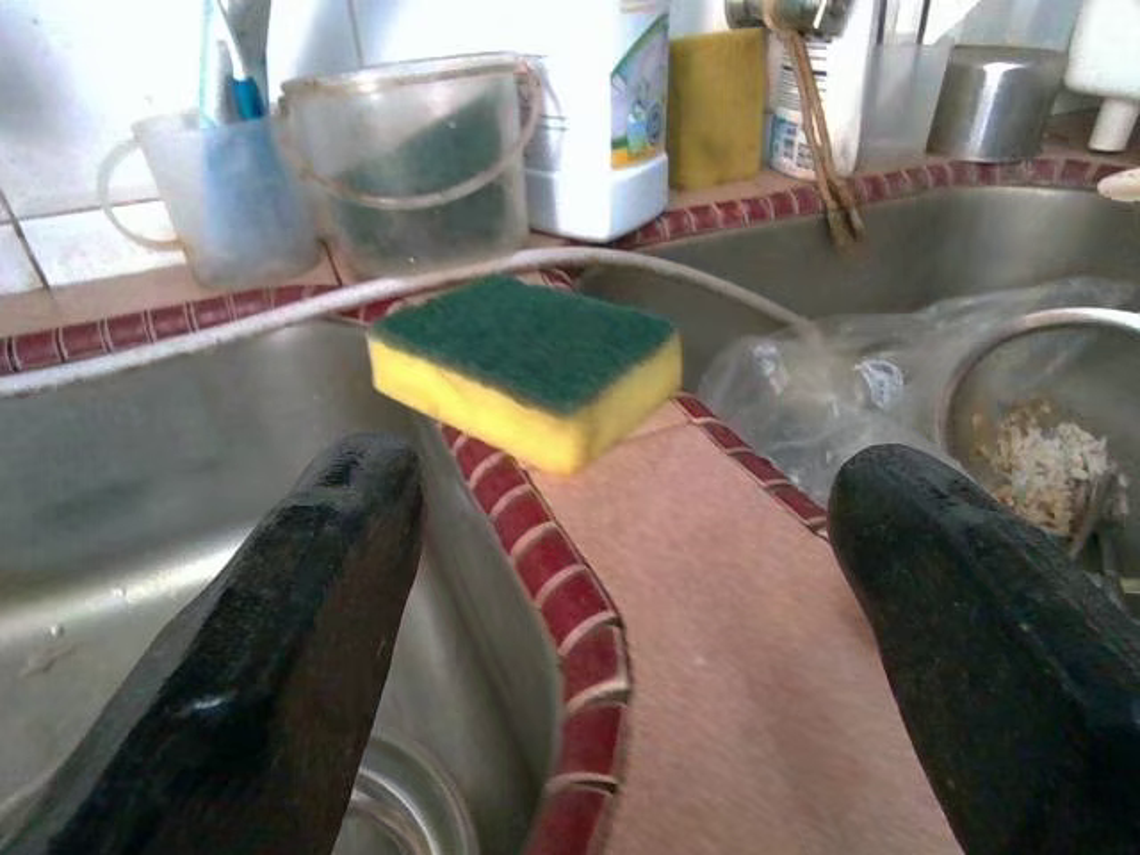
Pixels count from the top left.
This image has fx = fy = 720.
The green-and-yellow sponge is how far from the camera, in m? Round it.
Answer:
0.24m
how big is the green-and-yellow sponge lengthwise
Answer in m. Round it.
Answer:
0.11m
